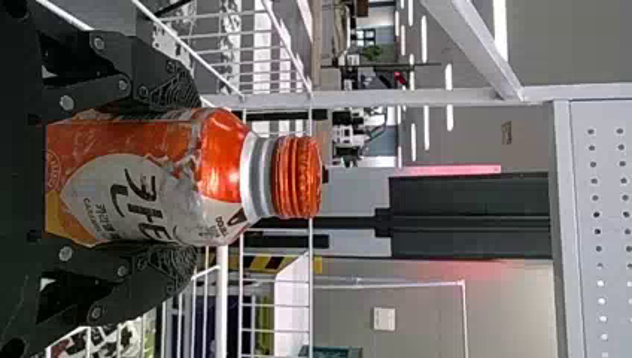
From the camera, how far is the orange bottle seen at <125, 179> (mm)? roughly 124 mm
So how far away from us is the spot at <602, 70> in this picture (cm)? roughly 221.8 cm
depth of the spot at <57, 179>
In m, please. roughly 0.136 m
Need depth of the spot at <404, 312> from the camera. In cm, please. roughly 187.8 cm
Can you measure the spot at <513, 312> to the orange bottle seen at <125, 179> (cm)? roughly 217.7 cm
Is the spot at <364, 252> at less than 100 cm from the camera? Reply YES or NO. NO
